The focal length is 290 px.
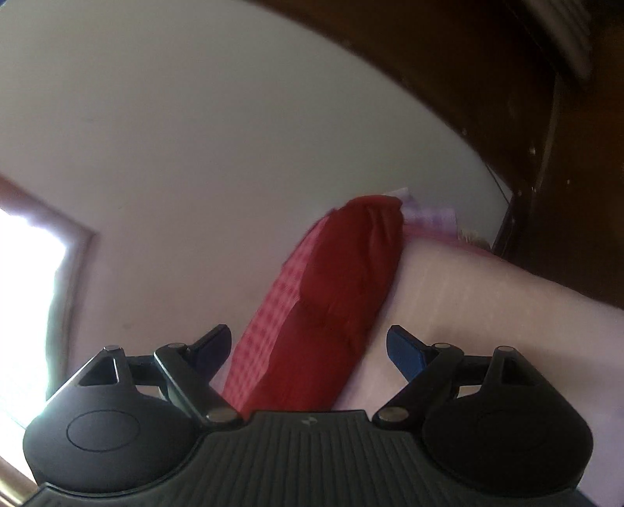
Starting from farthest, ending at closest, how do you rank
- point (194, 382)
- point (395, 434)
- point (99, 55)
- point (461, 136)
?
point (461, 136), point (99, 55), point (194, 382), point (395, 434)

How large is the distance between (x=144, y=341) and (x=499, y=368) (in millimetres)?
462

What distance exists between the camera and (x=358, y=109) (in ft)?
1.342

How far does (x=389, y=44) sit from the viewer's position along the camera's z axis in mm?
403

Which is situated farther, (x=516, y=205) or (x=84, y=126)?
(x=516, y=205)

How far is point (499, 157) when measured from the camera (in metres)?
0.482

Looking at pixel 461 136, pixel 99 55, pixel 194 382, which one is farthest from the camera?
pixel 461 136

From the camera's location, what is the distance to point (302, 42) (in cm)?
36.9

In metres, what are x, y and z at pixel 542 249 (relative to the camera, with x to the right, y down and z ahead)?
(0.472, -0.018, 0.444)

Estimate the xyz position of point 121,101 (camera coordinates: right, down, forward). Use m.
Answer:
(-0.280, -0.235, 0.321)

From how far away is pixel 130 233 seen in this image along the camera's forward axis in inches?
14.26

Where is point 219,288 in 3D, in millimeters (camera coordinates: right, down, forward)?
(-128, 43, 405)

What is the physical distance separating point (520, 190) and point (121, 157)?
0.754m

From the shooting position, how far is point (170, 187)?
36.7cm

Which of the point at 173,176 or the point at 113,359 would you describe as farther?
the point at 173,176

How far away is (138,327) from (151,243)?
13.4 centimetres

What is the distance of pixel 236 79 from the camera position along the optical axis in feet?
1.181

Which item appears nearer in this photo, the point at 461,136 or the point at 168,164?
the point at 168,164

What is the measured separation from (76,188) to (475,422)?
0.499 metres

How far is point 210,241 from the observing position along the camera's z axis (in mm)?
392

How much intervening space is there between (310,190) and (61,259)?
41.7 centimetres

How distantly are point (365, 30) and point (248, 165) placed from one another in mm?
329

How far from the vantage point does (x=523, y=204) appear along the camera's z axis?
19.69 inches
